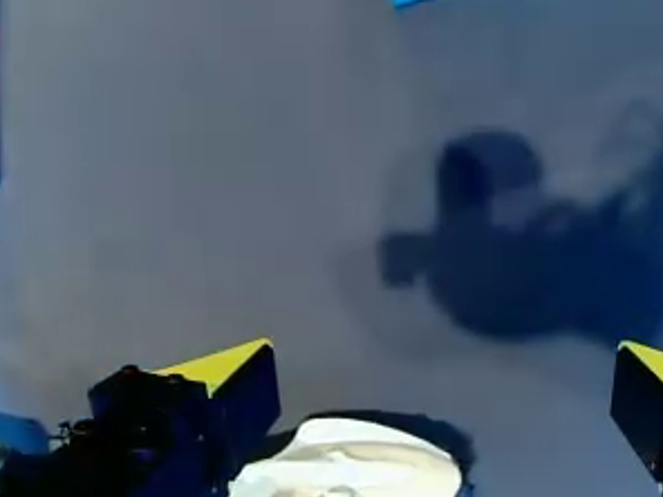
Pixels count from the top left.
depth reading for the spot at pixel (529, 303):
29.7 cm.
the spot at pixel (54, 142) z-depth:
36.4 cm.
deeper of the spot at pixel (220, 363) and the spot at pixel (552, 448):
The spot at pixel (552, 448).
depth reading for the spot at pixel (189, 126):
33.3 cm.
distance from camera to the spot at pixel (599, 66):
26.8 cm.
